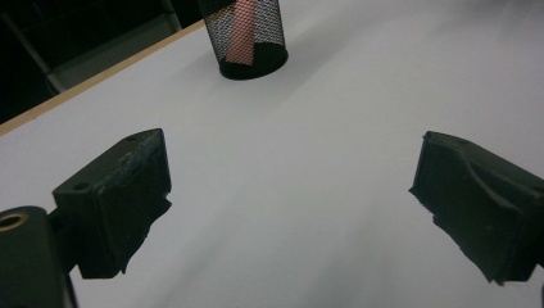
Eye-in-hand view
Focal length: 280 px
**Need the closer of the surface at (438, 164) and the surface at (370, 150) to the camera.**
surface at (438, 164)

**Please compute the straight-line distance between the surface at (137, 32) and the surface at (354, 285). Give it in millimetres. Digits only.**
1914

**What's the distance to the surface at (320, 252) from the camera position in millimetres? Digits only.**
149

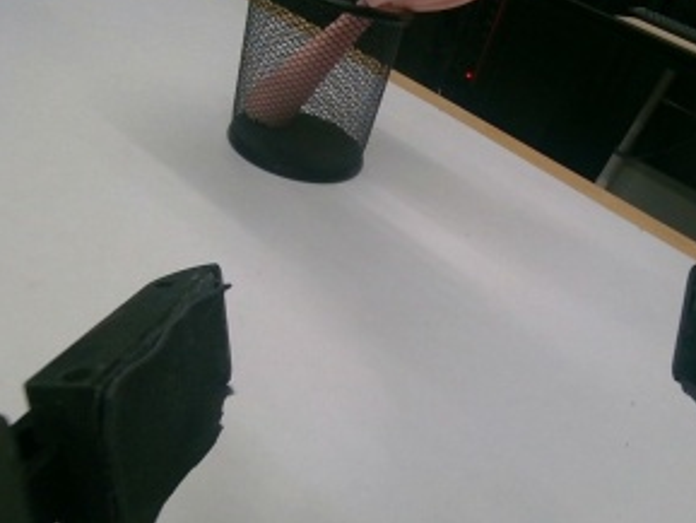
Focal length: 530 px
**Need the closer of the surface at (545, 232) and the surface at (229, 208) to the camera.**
surface at (229, 208)

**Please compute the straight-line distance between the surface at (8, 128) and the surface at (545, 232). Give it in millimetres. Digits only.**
302

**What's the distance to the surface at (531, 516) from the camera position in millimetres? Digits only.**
171

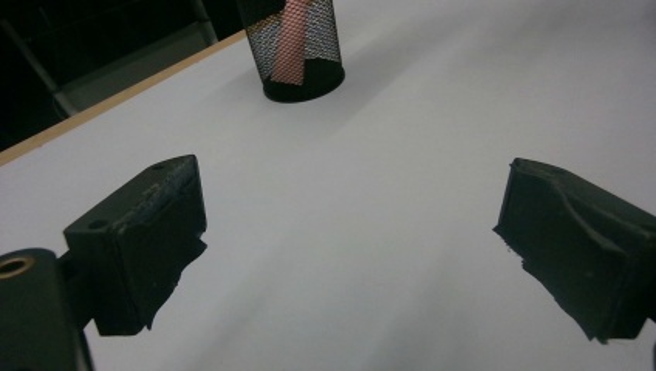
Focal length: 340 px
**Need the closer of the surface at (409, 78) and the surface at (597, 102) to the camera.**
surface at (597, 102)

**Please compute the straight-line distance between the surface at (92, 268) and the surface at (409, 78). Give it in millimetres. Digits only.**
300

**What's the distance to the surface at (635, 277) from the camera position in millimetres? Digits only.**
61

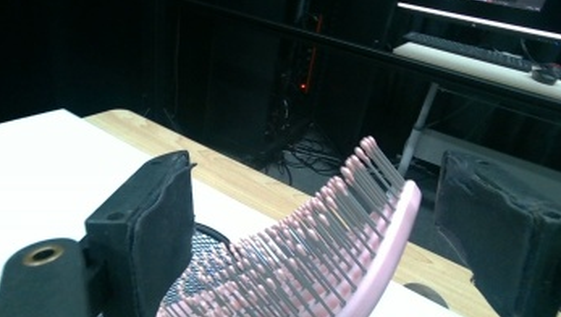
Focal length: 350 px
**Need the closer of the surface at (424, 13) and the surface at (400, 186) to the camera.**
surface at (400, 186)

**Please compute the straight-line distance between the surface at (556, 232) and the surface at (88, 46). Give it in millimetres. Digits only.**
1413

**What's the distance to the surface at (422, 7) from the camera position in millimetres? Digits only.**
1326

